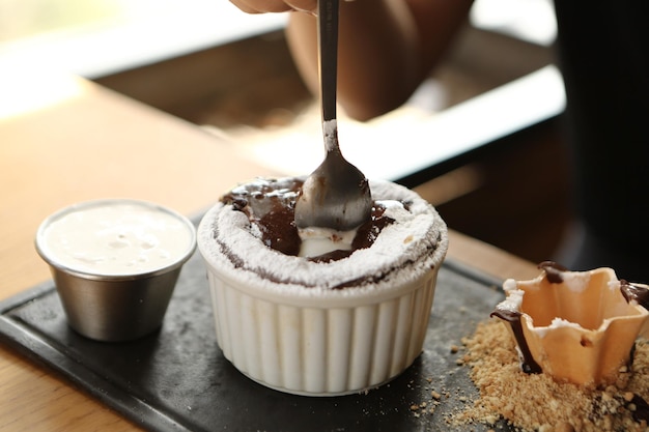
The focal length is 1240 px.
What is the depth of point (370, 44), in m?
0.634
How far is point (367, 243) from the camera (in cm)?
45.9
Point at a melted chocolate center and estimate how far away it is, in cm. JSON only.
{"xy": [281, 216], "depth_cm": 47.0}
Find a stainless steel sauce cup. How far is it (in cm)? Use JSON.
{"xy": [116, 288], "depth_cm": 46.5}
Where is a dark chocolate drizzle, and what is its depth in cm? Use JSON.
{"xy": [519, 338], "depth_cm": 45.0}
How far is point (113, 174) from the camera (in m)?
0.614
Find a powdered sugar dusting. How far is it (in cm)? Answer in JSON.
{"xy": [320, 277], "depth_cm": 43.7}
